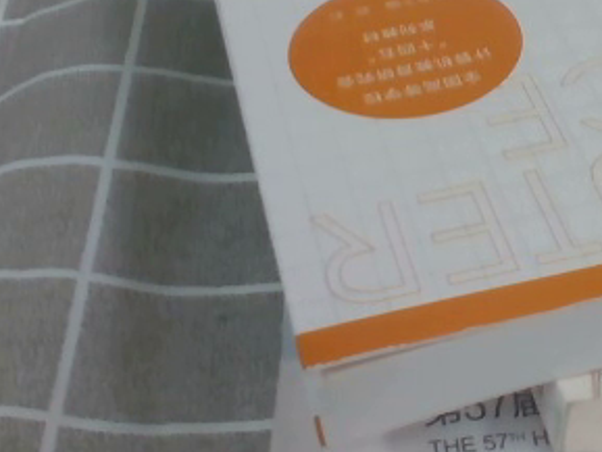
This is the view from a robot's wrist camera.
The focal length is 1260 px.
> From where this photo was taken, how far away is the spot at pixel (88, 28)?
14.5 inches
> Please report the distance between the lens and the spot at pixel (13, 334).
11.3 inches
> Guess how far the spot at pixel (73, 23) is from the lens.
14.6 inches
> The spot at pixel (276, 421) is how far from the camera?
10.5 inches
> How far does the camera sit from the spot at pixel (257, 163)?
9.6 inches
